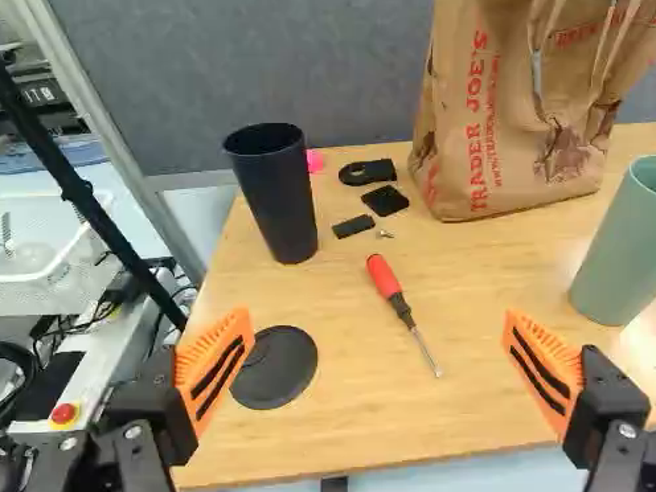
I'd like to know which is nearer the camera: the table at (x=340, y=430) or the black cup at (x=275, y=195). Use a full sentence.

Checking the table at (x=340, y=430) against the black cup at (x=275, y=195), the one with less depth is the table.

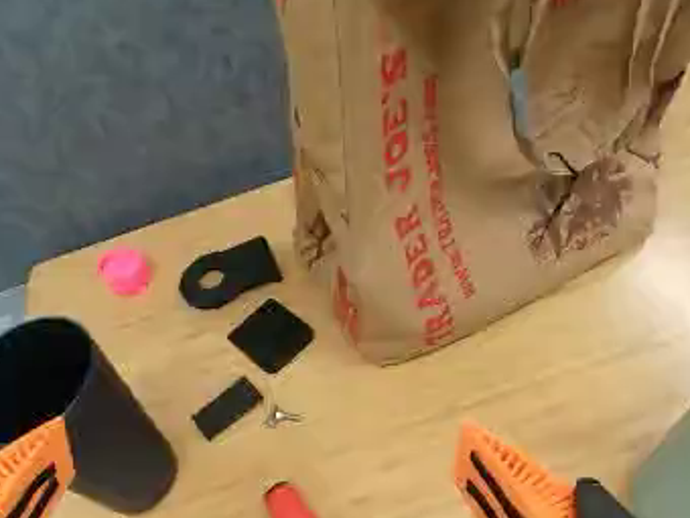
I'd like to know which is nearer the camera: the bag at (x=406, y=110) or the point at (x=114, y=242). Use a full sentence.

Checking the bag at (x=406, y=110) against the point at (x=114, y=242), the one with less depth is the bag at (x=406, y=110).

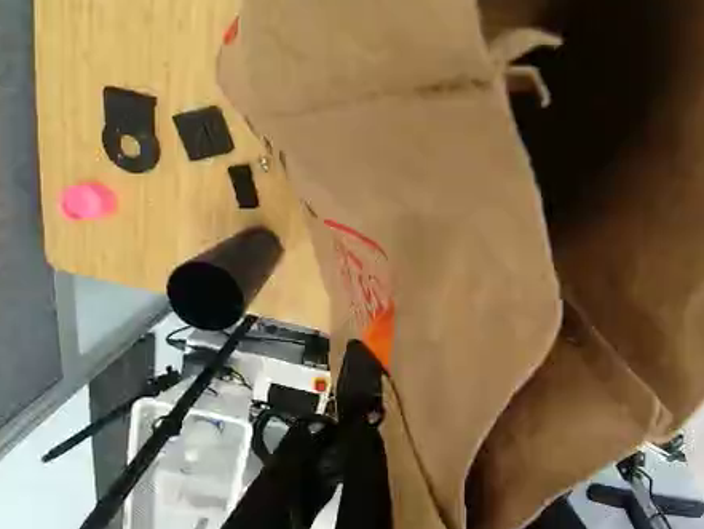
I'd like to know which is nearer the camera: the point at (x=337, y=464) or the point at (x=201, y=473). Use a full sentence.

Checking the point at (x=337, y=464) against the point at (x=201, y=473), the one with less depth is the point at (x=337, y=464).

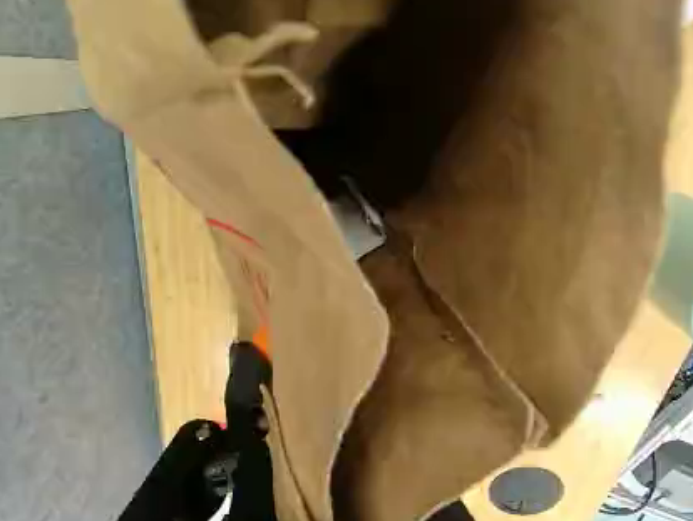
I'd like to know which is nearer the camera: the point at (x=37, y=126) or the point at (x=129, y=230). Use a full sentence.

Checking the point at (x=37, y=126) against the point at (x=129, y=230), the one with less depth is the point at (x=37, y=126).

